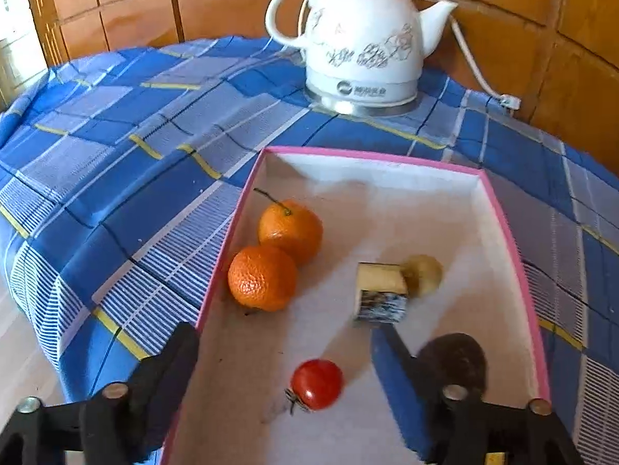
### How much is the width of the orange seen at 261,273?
I'd estimate 3.7 cm.

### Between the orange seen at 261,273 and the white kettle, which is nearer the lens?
The orange, it seems.

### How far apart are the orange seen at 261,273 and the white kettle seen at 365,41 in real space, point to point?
27.4 cm or so.

